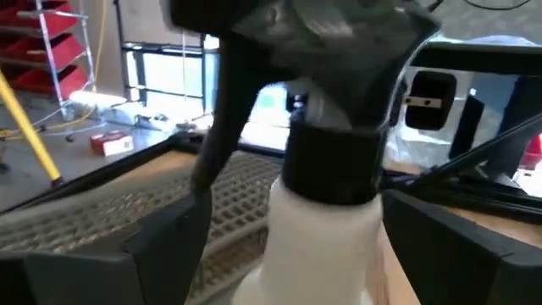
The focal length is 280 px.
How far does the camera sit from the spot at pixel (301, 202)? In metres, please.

~0.090 m

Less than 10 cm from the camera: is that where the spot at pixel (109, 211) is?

no

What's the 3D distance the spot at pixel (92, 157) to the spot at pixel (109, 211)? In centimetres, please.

~243.0 cm

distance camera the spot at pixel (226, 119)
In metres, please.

~0.078 m

